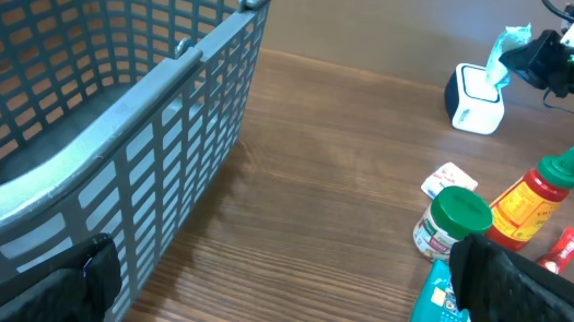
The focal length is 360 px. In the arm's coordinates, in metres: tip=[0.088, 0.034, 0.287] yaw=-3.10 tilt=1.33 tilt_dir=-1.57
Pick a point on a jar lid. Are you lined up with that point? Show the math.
Jar lid: pixel (460, 212)
Going straight down, the gripper lands: below the picture
Gap right in the picture ≈ 0.242 m
Gap up in the picture ≈ 0.203 m
Picture right, in the arm's axes = (cos(yaw), sin(yaw)) = (cos(-3.10), sin(-3.10)) = (-0.999, -0.042)
Picture up, in the arm's axes = (-sin(yaw), cos(yaw)) = (0.042, -0.999)
Move = gap right × picture right + gap up × picture up = 0.242 × (-0.999, -0.042) + 0.203 × (0.042, -0.999) = (-0.233, -0.213) m
New position = tip + move = (0.088, 0.034) + (-0.233, -0.213) = (-0.145, -0.179) m
Distance to move = √((-0.233)² + (-0.213)²) = 0.316 m
Lined up (within 0.02 m)? 0.316 ≥ 0.02, so no
